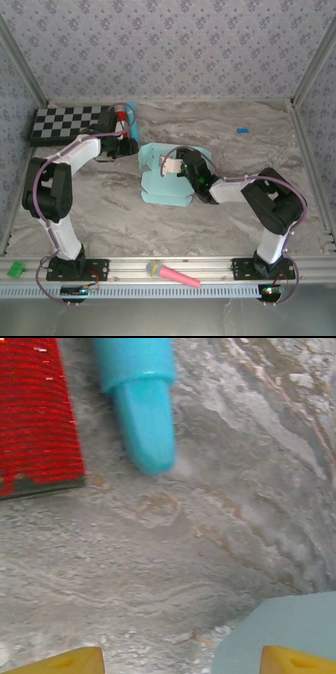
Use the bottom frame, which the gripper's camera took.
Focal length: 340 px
What's the image-vertical offset of the turquoise marker located at (142, 402) from the gripper's line in the wrist camera? A rough figure will do.
Answer: 0.06 m up relative to the gripper axis.
How deep is the turquoise marker located at (142, 402) relative to the fingertips, in the gripper's pointing direction? A rough figure will do.
Answer: About 0.07 m, forward only.
Please say if the turquoise marker located at (142, 402) is on the left or right of the tool.
Answer: Pretty sure it's left.
